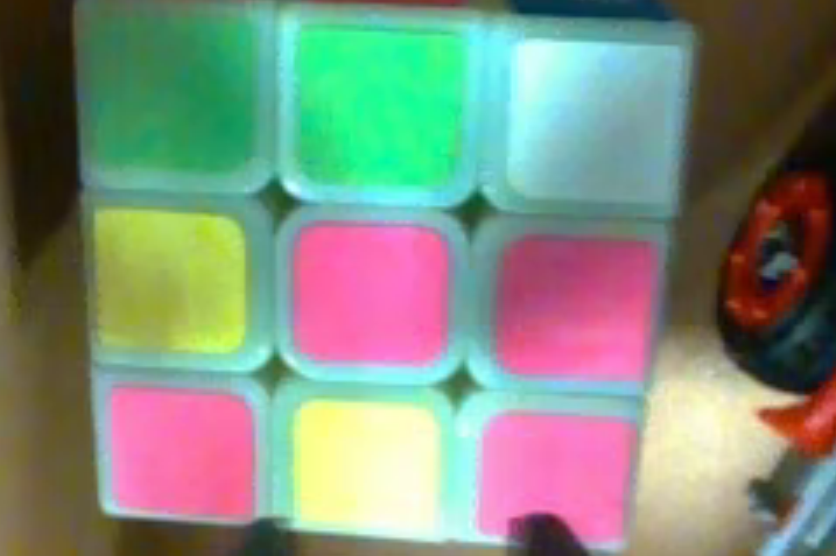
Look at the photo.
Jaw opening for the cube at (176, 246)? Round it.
2 cm
